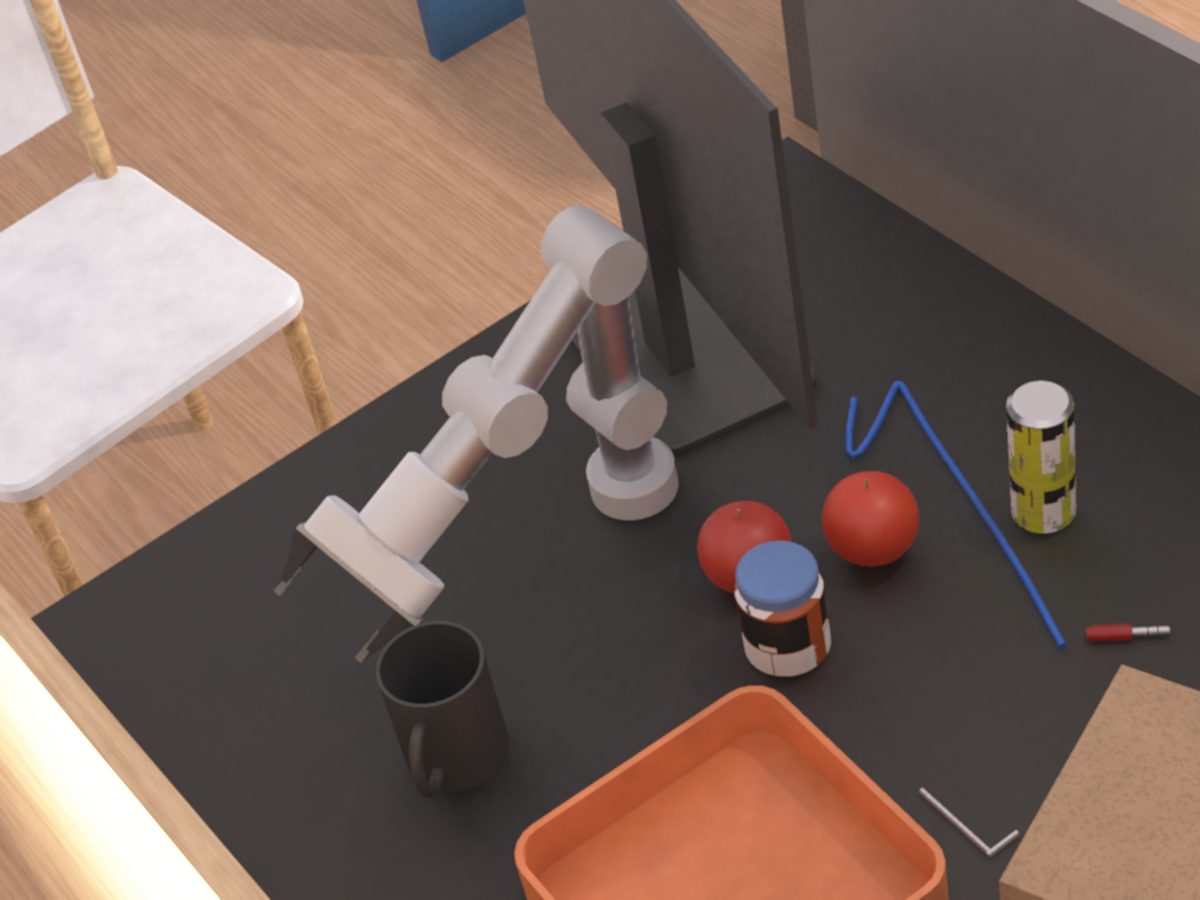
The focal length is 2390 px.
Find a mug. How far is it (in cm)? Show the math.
Position in the image: (452, 726)
Edges: (416, 625), (470, 787)
Apparent size = sqrt((470 - 416)**2 + (787 - 625)**2) = 171 px
Real size ~ 13.6 cm
Distance from the camera = focal length * real size / apparent size = 2390 * 13.6 / 171 = 190.1 cm
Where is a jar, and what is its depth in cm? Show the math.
Position in the image: (782, 608)
Edges: (771, 542), (794, 674)
Apparent size = sqrt((794 - 771)**2 + (674 - 542)**2) = 134 px
Real size ~ 10.9 cm
Distance from the camera = focal length * real size / apparent size = 2390 * 10.9 / 134 = 194.4 cm
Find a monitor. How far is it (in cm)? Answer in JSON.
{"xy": [687, 206], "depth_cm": 199.8}
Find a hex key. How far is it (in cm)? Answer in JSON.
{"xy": [966, 830], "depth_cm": 179.5}
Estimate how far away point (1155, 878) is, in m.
1.705
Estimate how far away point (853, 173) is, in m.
2.445
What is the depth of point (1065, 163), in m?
2.133
